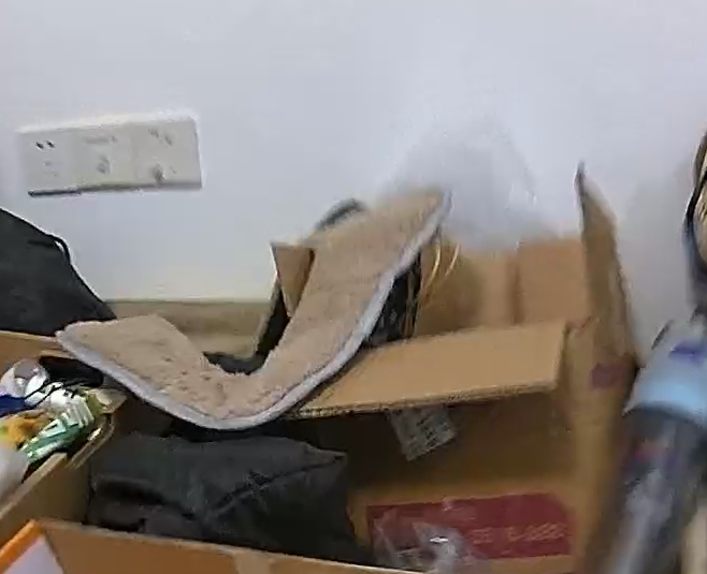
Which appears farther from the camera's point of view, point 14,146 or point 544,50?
point 14,146

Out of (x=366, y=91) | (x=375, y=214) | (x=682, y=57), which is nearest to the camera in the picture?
(x=375, y=214)

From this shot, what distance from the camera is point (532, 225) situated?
81.4 centimetres

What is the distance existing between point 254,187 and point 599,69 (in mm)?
414

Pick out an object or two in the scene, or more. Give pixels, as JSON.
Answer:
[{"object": "water bottle", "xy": [662, 459]}]

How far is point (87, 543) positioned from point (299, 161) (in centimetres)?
57.4

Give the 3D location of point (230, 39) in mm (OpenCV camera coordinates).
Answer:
(-134, -289, 883)

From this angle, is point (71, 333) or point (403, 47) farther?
point (403, 47)

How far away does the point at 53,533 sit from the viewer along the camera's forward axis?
0.431 meters

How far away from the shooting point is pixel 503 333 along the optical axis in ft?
1.756

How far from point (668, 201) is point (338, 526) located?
567 millimetres

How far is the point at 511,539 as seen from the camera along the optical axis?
52.0 cm

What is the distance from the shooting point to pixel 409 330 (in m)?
0.650

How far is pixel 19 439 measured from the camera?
1.836 feet

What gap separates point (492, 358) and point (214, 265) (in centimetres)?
54.7

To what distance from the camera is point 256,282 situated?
0.971 metres

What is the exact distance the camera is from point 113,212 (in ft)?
3.226

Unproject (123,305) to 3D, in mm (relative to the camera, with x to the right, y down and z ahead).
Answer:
(-292, 19, 990)
